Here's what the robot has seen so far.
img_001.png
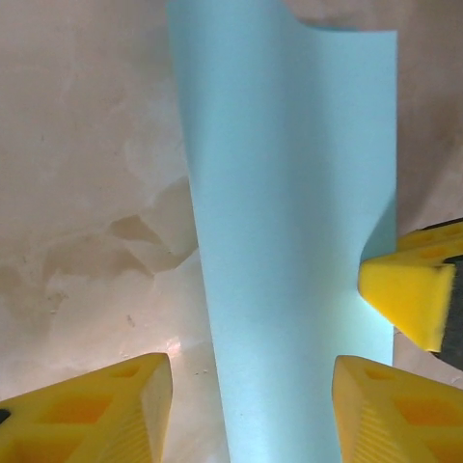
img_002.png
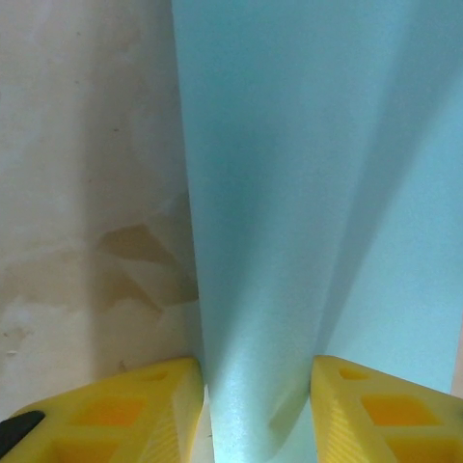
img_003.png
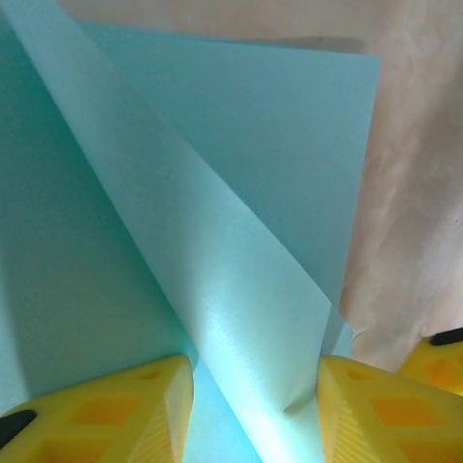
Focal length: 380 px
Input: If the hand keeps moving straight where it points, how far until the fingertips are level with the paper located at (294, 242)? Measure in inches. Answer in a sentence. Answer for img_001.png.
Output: The approach depth from the fingertips to the paper located at (294, 242) is about 2.3 inches.
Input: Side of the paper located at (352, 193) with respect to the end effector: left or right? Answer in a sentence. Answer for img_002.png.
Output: Relative to the end effector, the paper located at (352, 193) falls on the right.
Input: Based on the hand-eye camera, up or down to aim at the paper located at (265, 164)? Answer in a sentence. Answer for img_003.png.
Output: In my own camera frame, to point at the paper located at (265, 164) I have to go up.
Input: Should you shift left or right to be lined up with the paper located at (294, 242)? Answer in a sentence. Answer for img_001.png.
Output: Measured against the claw, the paper located at (294, 242) lies right.
